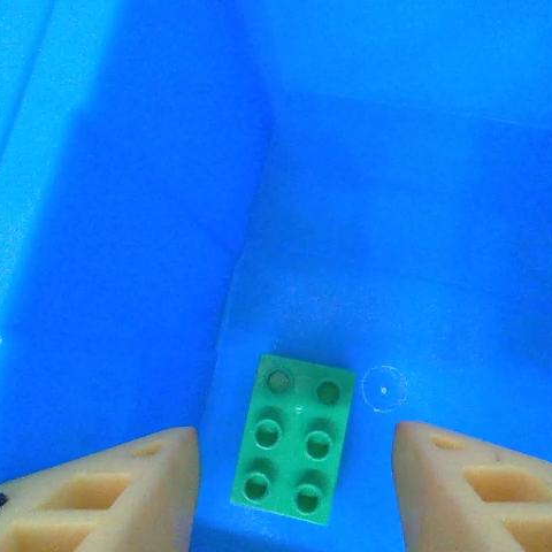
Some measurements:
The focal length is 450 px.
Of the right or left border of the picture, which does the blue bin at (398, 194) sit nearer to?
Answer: Right.
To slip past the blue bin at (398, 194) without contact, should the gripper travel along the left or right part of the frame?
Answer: Left.
